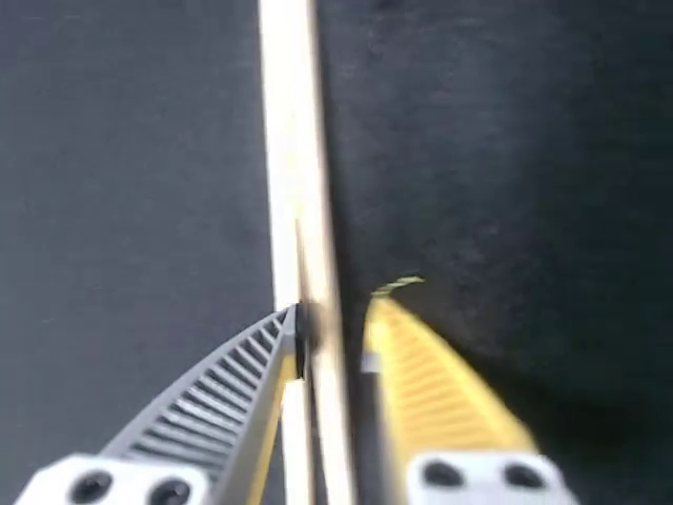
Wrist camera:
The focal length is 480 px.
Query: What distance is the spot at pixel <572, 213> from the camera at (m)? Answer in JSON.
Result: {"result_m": 0.12}
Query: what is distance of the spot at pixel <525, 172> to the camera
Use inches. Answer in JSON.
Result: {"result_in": 5}
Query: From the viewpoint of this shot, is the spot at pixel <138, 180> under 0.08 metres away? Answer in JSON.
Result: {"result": false}
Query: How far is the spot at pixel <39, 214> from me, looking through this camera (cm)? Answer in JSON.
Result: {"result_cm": 17}
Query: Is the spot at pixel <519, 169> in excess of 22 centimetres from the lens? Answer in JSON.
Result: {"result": false}
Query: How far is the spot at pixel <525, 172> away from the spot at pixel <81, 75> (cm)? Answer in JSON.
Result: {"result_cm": 13}
